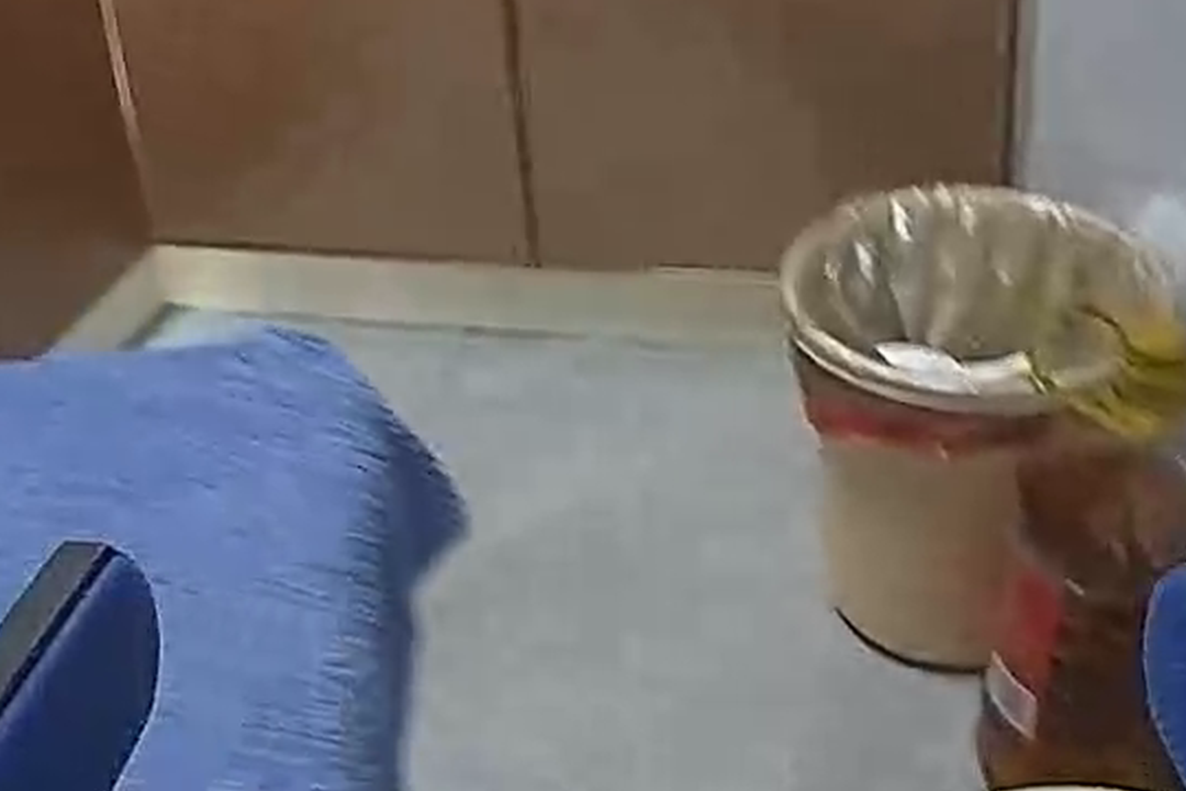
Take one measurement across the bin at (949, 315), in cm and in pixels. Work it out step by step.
Physical span ≈ 32.1 cm
Edges: (826, 573), (1022, 195)
Span in the image = √((1022 - 826)² + (573 - 195)²) = 426 px
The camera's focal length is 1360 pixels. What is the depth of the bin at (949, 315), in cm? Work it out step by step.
Distance from the camera = focal length · physical span / span in the image = 1360 · 32.1 / 426 = 102.5 cm
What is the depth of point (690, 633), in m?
0.998
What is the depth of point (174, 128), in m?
1.374
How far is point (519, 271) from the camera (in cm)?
136.5
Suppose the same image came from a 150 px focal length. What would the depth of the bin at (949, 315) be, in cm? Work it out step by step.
Distance from the camera = focal length · physical span / span in the image = 150 · 32.1 / 426 = 11.3 cm
